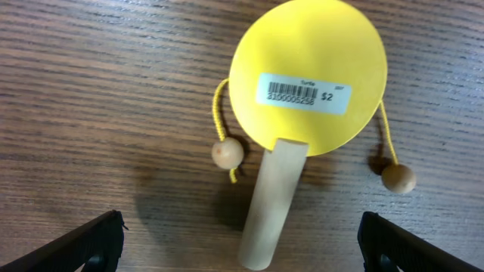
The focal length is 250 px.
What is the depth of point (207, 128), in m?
0.094
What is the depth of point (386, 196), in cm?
11.0
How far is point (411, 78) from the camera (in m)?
0.087
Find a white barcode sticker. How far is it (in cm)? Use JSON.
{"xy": [288, 91], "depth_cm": 7.7}
